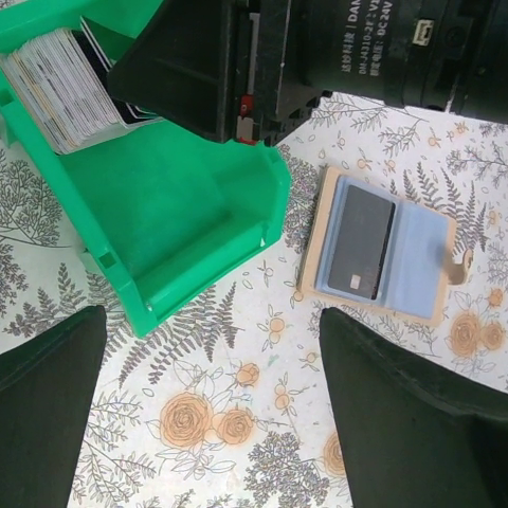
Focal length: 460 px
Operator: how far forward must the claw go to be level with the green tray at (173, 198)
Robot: Roughly 15.5 cm ahead of the tips.
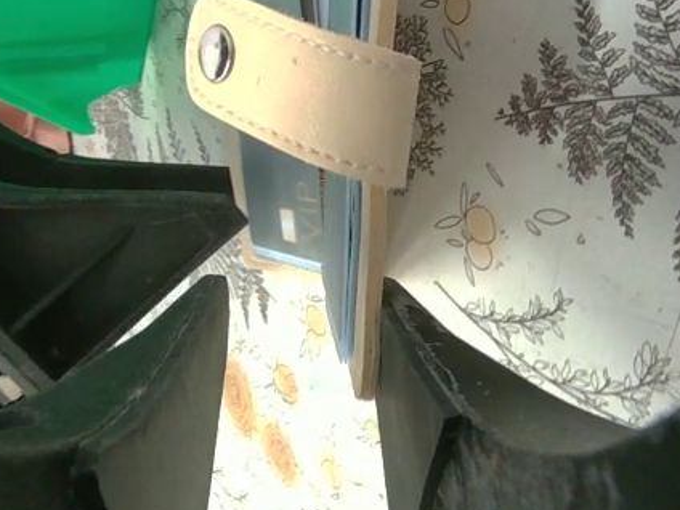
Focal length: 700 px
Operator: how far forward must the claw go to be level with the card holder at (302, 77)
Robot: Roughly 1.7 cm ahead of the tips.
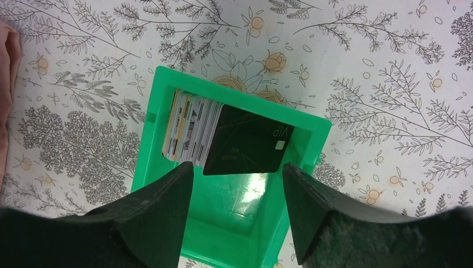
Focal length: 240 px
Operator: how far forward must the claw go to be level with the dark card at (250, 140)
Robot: Roughly 3.6 cm ahead of the tips.
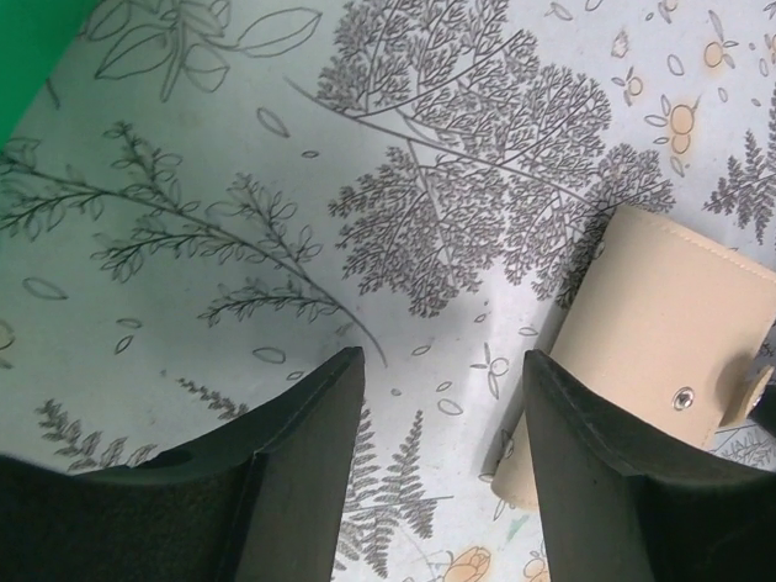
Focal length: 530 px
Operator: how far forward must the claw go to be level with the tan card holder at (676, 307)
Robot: Roughly 2.2 cm ahead of the tips.
